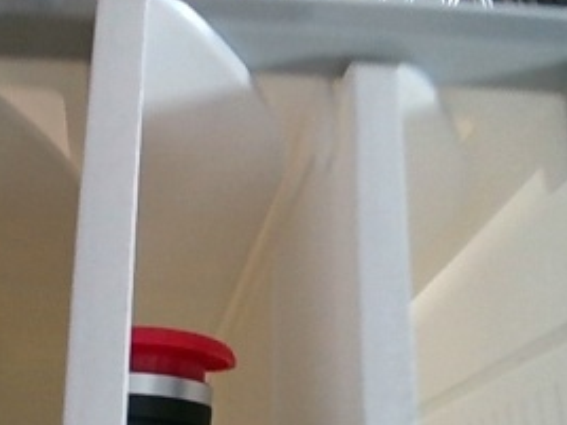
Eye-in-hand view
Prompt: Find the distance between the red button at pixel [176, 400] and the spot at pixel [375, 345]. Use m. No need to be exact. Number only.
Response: 0.06

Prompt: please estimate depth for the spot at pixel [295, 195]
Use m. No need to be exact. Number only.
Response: 0.28

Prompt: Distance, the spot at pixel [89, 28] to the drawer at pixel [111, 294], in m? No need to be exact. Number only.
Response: 0.08

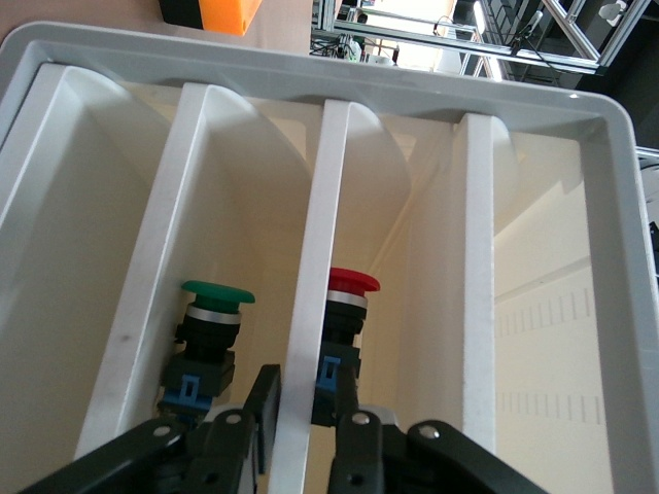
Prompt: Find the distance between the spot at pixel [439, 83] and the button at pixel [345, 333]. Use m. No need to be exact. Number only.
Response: 0.13

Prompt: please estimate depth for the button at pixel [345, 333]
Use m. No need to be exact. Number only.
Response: 0.21

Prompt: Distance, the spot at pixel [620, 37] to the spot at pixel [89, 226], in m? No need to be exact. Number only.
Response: 2.06

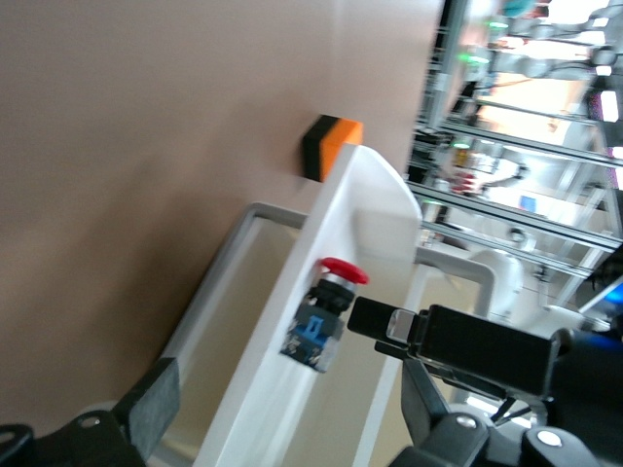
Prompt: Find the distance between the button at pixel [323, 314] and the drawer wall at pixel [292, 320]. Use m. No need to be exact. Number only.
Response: 0.02

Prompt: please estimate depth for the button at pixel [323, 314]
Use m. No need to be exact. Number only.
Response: 0.24

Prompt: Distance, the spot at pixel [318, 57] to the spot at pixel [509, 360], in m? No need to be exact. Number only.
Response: 0.45

